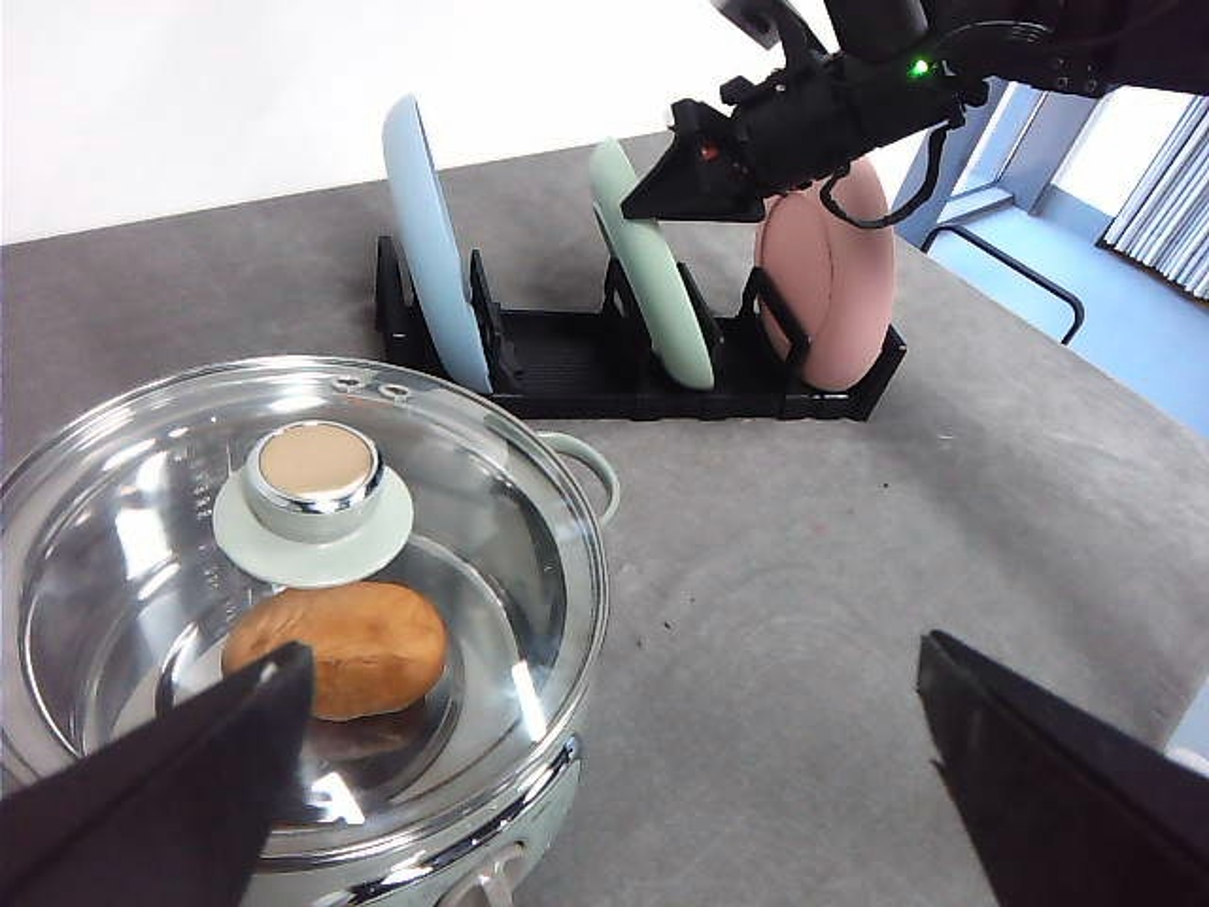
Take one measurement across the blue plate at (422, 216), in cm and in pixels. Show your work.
Actual span: about 3.2 cm
Edge pixels: (404, 255), (455, 242)
Apparent span = sqrt((455 - 404)^2 + (255 - 242)^2) = 53 px
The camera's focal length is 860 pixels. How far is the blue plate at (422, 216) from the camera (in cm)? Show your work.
Depth = focal length * actual span / apparent span = 860 * 3.2 / 53 = 51.9 cm
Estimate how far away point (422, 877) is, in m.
0.291
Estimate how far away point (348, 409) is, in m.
0.425
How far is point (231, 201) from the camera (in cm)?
76.7
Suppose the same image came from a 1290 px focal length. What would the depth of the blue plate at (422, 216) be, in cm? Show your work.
Depth = focal length * actual span / apparent span = 1290 * 3.2 / 53 = 77.9 cm
